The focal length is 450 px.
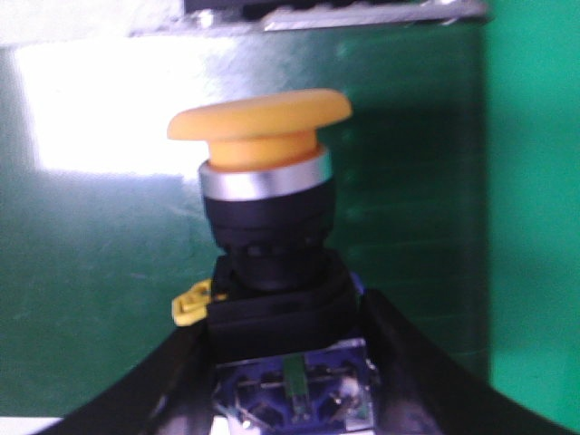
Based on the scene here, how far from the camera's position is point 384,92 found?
0.531 ft

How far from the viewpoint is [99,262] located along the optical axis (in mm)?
174

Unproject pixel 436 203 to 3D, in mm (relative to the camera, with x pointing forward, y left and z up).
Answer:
(167, -56, 1)

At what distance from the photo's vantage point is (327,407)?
0.322 ft

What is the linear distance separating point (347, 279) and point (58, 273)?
0.127 meters

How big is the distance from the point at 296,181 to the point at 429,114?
0.307ft

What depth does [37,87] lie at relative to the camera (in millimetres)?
164

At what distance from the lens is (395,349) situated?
8.4 cm

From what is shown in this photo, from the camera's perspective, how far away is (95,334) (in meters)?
0.178

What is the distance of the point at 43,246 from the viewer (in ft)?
0.572

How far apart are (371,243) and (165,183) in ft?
0.265

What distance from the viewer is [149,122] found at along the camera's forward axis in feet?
0.541

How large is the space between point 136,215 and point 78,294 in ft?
0.131

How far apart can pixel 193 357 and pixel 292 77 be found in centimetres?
10.9

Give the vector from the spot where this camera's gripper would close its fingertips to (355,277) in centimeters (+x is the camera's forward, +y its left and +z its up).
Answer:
(1.2, -1.7, 1.1)

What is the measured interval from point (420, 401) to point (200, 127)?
0.198ft

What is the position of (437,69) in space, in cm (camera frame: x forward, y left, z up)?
(16.0, -5.4, 4.9)

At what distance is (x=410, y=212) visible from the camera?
0.167 metres

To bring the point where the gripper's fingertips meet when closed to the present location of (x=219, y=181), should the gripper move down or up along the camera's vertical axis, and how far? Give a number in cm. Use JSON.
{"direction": "up", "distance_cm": 3.7}

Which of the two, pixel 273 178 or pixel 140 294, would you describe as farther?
pixel 140 294

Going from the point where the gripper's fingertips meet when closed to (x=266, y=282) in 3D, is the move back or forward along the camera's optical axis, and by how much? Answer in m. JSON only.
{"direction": "back", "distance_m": 0.022}

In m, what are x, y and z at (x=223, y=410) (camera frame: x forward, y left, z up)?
(0.099, 0.014, -0.045)

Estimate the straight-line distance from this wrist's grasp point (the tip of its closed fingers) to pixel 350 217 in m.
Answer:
0.062

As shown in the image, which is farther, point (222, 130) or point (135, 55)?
point (135, 55)
